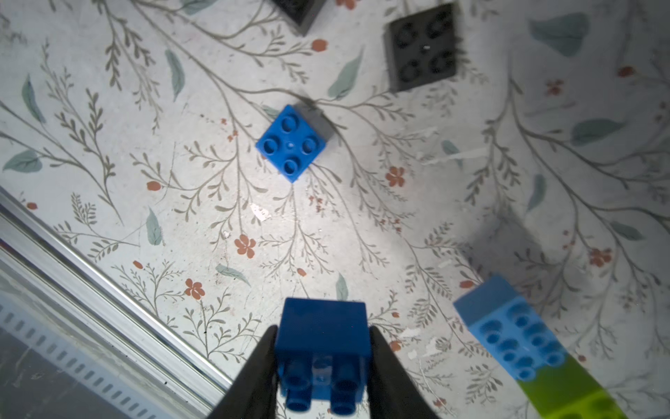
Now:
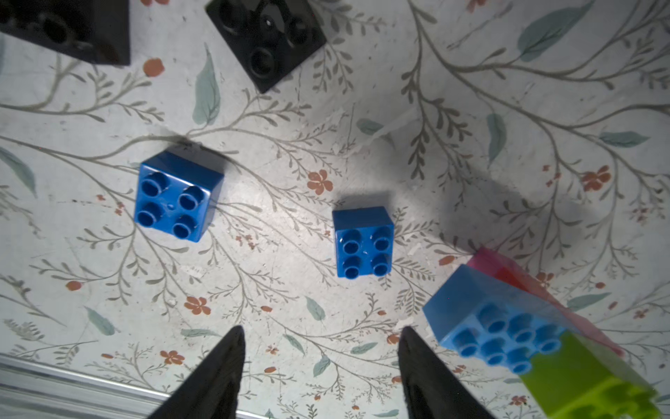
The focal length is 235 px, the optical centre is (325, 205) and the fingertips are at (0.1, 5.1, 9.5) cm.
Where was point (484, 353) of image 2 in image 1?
[500, 347]
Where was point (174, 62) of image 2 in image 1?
[335, 47]
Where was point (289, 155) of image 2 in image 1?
[383, 146]
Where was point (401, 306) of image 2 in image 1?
[414, 314]
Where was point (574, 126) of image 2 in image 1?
[594, 208]
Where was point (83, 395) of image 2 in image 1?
[88, 297]
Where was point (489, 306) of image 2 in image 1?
[518, 304]
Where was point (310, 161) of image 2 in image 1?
[396, 157]
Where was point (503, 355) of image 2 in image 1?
[515, 355]
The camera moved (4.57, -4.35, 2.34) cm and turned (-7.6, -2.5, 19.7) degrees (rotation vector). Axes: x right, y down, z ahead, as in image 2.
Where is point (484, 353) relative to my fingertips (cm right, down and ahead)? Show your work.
Match in image 1: (500, 347)
Lens distortion: small
Corrected for the turn = (500, 347) rotated by (7.6, 2.5, -19.7) degrees = (539, 246)
Disparity in y = 246 - 353 = -107 px
Pixels from centre = 246 - 205 = 41 px
Depth = (focal length * move down - pixels from centre * move ahead) / disparity = (235 * (-4.35) - 41 * 2.34) / (-107) = (-1022.25 - 95.94) / (-107) = -1118.19 / (-107) = 10.5 cm
Right of the camera ~ 7.1 cm
Down from the camera ~ 6.2 cm
From the fingertips = (right, down, depth) - fingertips = (7.1, 6.2, 10.5) - (0.1, 5.1, 9.5) = (7.0, 1.1, 1.0) cm
Between the fingers? no
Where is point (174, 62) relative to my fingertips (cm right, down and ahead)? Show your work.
Match in image 1: (335, 47)
Lens distortion: small
Corrected for the turn = (335, 47) rotated by (7.6, 2.5, -19.7) degrees = (281, 3)
Disparity in x = 281 - 174 = 107 px
Pixels from centre = 281 - 325 = -44 px
Depth = (focal length * move right - pixels from centre * move ahead) / disparity = (235 * 4.57 - (-44) * 2.34) / 107 = (1073.95 - (-102.96)) / 107 = 1176.91 / 107 = 11.0 cm
Right of the camera ~ -7.1 cm
Down from the camera ~ -6.3 cm
From the fingertips = (right, down, depth) - fingertips = (-7.1, -6.3, 11.0) - (0.1, 5.1, 9.5) = (-7.2, -11.4, 1.5) cm
Between the fingers? no
